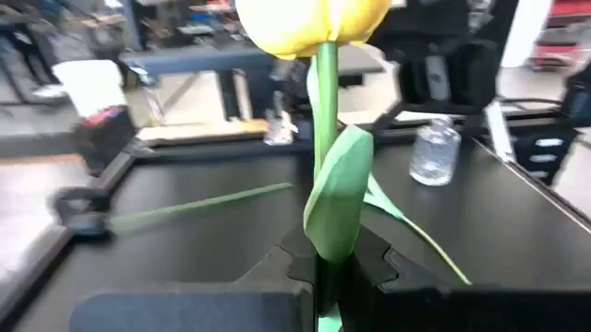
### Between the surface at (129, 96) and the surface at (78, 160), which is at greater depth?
surface at (129, 96)

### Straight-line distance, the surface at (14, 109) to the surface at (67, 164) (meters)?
1.89

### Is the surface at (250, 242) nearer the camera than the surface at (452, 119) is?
Yes.

